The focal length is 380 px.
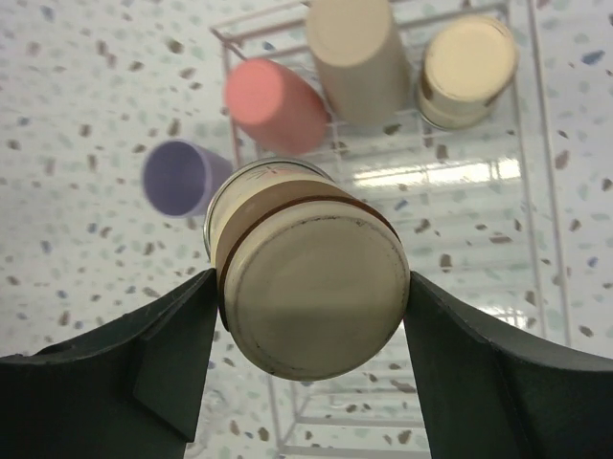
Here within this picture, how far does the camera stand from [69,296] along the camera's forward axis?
540 millimetres

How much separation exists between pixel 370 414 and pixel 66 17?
0.656 meters

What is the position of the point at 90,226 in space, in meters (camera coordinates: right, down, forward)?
(-0.313, -0.013, 0.523)

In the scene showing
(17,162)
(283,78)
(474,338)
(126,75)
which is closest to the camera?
(474,338)

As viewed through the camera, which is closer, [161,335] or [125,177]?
[161,335]

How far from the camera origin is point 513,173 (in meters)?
0.391

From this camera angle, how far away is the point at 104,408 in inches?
2.63

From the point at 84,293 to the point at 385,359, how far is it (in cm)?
42.6

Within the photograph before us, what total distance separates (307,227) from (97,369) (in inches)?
2.61

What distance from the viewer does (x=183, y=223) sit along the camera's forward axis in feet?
1.601

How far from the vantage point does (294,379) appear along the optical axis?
134 millimetres

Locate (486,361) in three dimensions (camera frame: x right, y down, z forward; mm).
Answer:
(35, 26, 76)

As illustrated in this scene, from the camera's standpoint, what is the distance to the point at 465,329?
0.087 metres

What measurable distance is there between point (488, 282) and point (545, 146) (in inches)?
5.99

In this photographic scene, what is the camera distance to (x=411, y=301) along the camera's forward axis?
0.133 meters

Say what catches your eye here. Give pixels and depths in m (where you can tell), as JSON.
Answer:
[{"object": "short beige cup", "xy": [468, 61], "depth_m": 0.275}, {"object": "brown band", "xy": [273, 202]}, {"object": "taller tan cup", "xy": [352, 50], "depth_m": 0.253}]

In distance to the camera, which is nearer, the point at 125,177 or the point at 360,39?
the point at 360,39

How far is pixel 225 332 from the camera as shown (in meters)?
0.484
